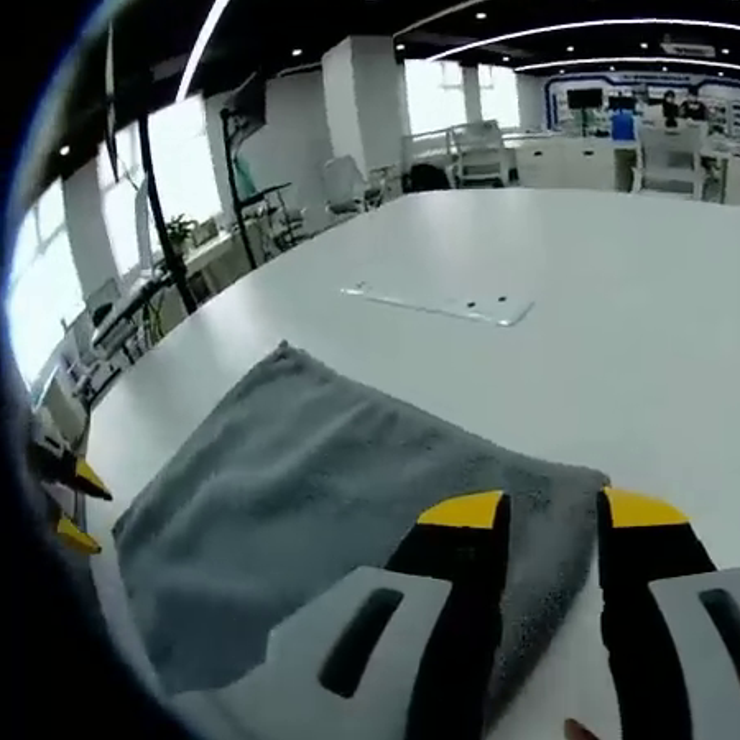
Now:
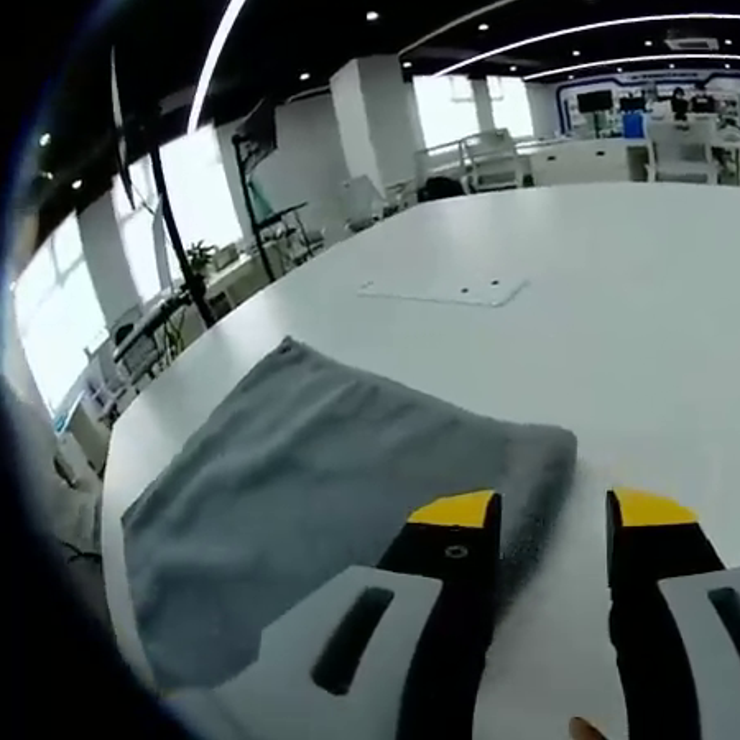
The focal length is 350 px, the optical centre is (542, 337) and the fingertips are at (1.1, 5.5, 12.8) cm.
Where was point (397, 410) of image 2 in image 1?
[421, 439]
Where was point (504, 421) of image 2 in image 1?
[535, 459]
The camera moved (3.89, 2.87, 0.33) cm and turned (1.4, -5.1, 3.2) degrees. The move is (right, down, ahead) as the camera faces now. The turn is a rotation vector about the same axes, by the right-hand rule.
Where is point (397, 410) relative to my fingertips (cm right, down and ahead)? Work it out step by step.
Match in image 1: (421, 439)
Lens distortion: small
With the camera's turn undone = (421, 439) rotated by (-1.4, 5.1, -3.2) degrees = (460, 451)
Parallax in x = 460 - 397 = 63 px
Pixels from centre = 460 - 542 = -82 px
Depth = (focal length · move right - pixels from centre · move ahead) / parallax = (350 · 3.89 - (-82) · 0.33) / 63 = (1361.5 - (-27.06)) / 63 = 1388.56 / 63 = 22.0 cm
Right of the camera ≈ -9.9 cm
Down from the camera ≈ 5.0 cm
Offset = (right, down, depth) - fingertips = (-9.9, 5.0, 22.0) - (1.1, 5.5, 12.8) = (-11.0, -0.5, 9.2) cm
Between the fingers? no
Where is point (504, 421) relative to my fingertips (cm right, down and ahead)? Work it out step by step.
Match in image 1: (535, 459)
Lens distortion: small
With the camera's turn undone = (535, 459) rotated by (-1.4, 5.1, -3.2) degrees = (573, 468)
Parallax in x = 573 - 504 = 69 px
Pixels from centre = 573 - 542 = 31 px
Depth = (focal length · move right - pixels from centre · move ahead) / parallax = (350 · 3.89 - 31 · 0.33) / 69 = (1361.5 - 10.23) / 69 = 1351.27 / 69 = 19.6 cm
Right of the camera = (x - centre x) · depth / focal length = (504 - 542) · 19.6 / 350 = -2.1 cm
Down from the camera = (y - centre y) · depth / focal length = (421 - 337) · 19.6 / 350 = 4.7 cm
Offset = (right, down, depth) - fingertips = (-2.1, 4.7, 19.6) - (1.1, 5.5, 12.8) = (-3.2, -0.8, 6.8) cm
Between the fingers? no
